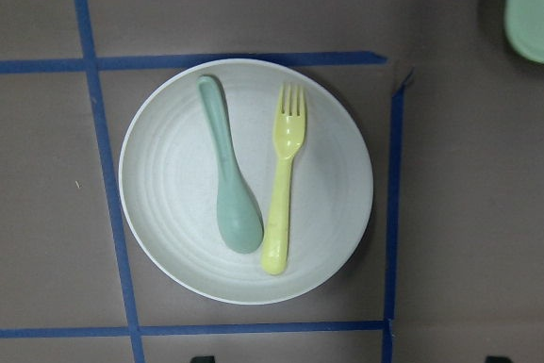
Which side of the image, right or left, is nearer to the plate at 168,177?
Left.
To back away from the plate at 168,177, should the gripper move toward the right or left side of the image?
Right.
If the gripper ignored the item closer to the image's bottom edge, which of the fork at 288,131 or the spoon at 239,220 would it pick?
The fork.
